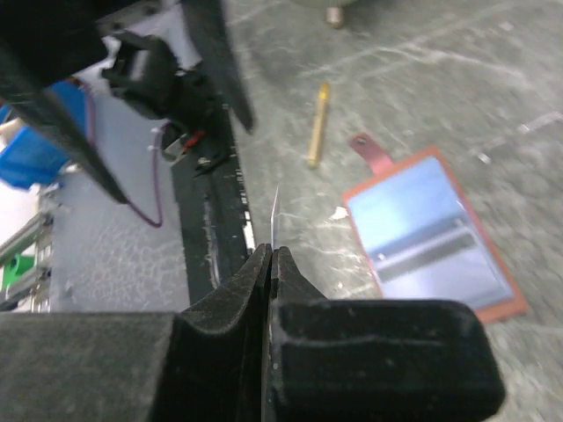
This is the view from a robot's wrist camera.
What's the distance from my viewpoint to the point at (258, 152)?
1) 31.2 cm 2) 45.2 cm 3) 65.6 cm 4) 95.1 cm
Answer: 2) 45.2 cm
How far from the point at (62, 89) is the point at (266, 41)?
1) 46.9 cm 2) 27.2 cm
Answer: 1) 46.9 cm
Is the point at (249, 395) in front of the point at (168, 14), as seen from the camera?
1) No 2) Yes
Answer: 2) Yes
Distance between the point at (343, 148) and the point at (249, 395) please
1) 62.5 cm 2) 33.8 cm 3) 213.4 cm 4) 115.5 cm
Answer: 2) 33.8 cm
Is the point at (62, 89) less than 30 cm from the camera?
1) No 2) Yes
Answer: 1) No
